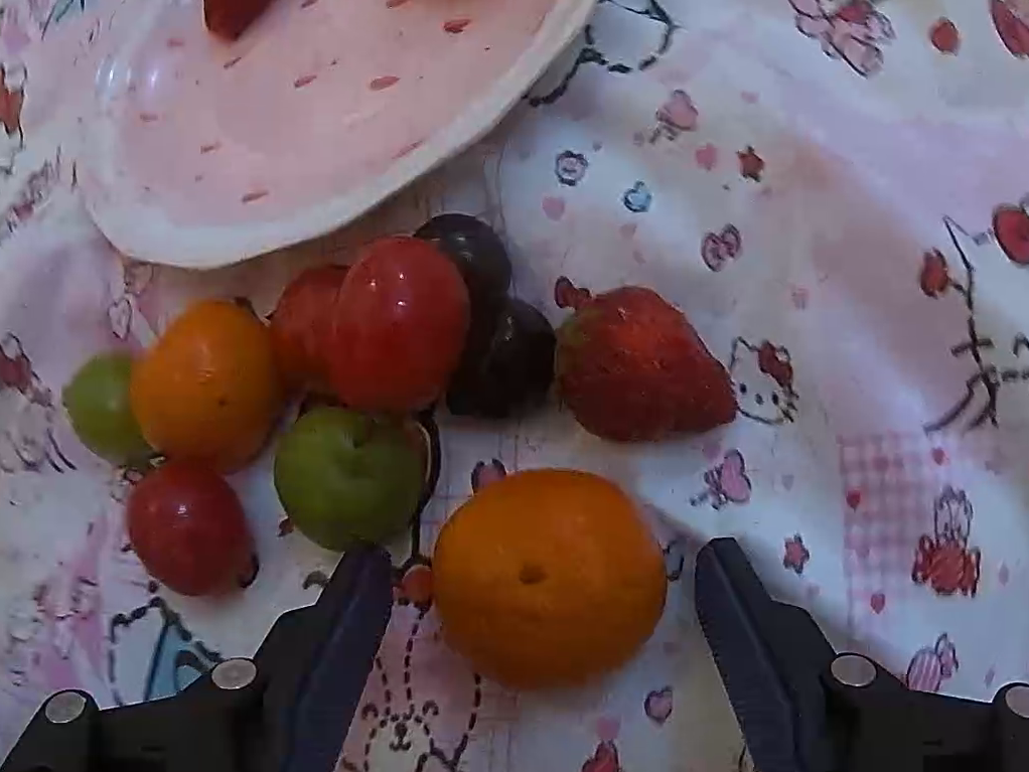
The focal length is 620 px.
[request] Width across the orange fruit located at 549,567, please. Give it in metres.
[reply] about 0.040 m
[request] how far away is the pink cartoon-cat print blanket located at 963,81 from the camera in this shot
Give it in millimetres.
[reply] about 120 mm
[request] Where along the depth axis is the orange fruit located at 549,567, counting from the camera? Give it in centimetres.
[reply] about 9.7 cm
